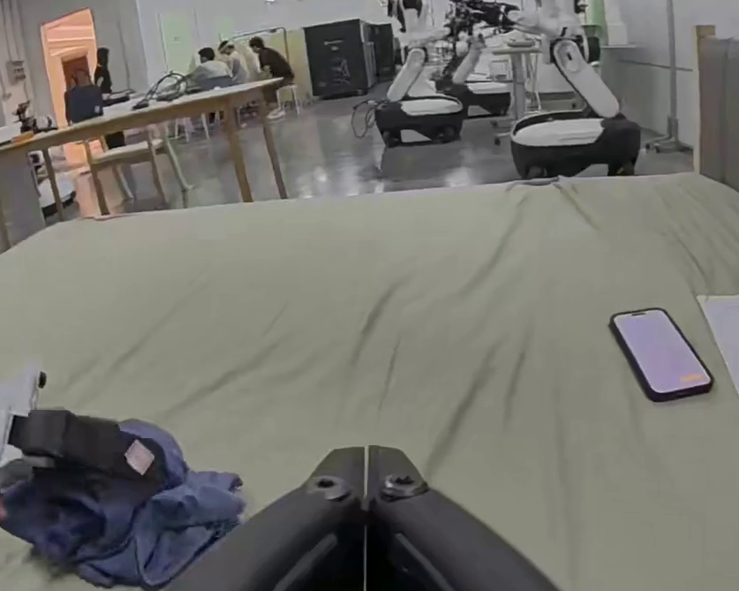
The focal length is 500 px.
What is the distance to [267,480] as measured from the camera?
450 millimetres

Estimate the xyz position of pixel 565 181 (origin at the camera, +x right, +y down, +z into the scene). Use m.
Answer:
(0.486, -0.274, 1.154)

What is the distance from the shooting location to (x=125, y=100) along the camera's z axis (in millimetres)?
2363

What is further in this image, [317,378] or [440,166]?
[440,166]

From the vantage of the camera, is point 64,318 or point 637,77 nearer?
point 64,318

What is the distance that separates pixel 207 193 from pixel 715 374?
11.677ft

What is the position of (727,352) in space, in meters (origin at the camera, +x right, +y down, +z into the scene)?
(0.416, 0.076, 0.489)

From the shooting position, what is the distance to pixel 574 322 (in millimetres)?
616

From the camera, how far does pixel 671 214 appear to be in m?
0.863

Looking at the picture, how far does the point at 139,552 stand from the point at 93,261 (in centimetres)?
93.7

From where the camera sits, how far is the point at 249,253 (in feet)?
3.269

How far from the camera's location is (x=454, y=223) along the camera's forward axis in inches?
39.35

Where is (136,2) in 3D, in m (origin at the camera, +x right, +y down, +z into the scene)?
(-3.383, -4.125, 5.834)

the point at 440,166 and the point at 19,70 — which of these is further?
the point at 19,70

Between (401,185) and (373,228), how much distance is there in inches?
82.50

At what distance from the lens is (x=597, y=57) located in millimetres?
2317

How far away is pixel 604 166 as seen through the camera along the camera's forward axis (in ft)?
7.819

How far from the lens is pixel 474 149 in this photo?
358.3 centimetres

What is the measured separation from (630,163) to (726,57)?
5.517 feet

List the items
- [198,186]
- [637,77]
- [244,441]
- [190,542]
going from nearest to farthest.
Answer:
[190,542] < [244,441] < [637,77] < [198,186]

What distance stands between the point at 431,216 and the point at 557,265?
35.6 cm

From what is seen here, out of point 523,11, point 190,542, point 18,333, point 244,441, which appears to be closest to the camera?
point 190,542

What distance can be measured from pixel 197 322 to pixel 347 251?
319 mm
